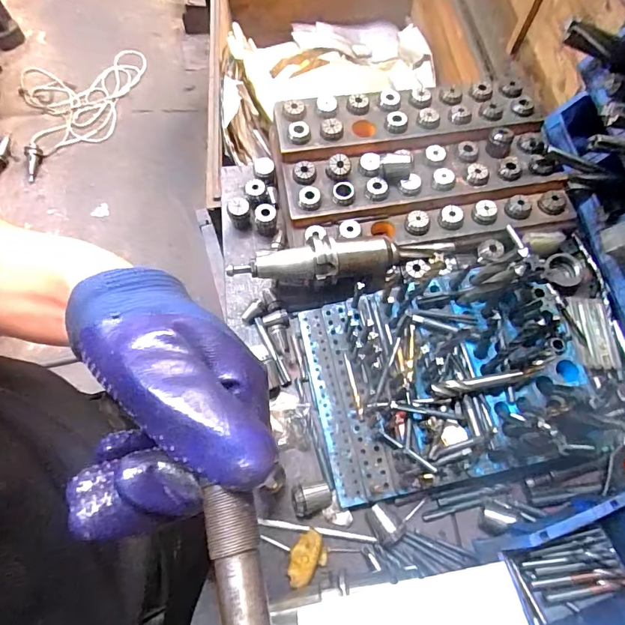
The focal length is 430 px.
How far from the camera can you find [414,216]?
554 millimetres

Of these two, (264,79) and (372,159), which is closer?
(372,159)

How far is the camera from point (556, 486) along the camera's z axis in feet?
1.552

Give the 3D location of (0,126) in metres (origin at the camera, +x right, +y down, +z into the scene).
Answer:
(-1.178, -0.703, 1.617)

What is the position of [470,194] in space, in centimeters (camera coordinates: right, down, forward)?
(20.7, -15.5, 56.3)

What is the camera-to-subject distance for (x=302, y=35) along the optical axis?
1223 millimetres

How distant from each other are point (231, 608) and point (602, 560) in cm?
44.4

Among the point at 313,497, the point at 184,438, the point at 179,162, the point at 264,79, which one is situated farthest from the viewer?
the point at 179,162

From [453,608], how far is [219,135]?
844mm

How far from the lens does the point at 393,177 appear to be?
1.840ft

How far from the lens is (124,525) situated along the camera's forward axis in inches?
6.94

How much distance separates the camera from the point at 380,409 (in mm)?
479

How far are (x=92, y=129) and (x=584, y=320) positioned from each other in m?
1.742

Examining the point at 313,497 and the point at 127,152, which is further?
the point at 127,152

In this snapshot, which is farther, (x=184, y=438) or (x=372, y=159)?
(x=372, y=159)

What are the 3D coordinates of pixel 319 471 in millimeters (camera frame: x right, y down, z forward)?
(8, 182, 490)

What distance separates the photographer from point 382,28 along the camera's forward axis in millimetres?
1241

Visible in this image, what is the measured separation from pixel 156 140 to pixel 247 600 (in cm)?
172.8

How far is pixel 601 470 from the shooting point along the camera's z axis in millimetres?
480

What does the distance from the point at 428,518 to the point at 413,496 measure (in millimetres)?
27

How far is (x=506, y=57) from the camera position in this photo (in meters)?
0.862

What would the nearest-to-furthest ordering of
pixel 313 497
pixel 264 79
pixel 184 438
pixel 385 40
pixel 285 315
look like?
1. pixel 184 438
2. pixel 313 497
3. pixel 285 315
4. pixel 264 79
5. pixel 385 40

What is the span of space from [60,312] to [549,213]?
22.48 inches
